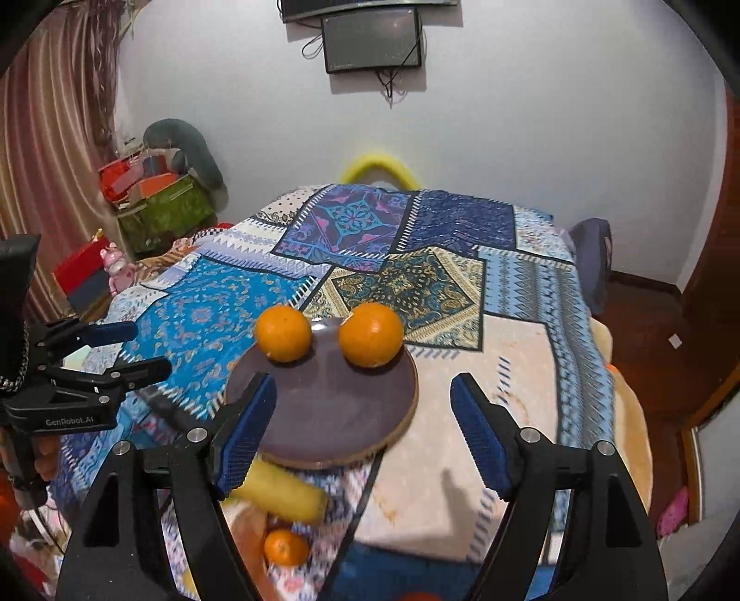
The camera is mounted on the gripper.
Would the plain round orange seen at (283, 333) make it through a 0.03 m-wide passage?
No

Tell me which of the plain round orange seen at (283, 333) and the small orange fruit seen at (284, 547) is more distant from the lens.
The plain round orange is the farther one.

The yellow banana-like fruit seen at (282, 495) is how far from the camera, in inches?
Around 6.7 in.

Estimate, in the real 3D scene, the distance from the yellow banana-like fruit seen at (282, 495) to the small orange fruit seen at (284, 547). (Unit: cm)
roughly 4.6 cm

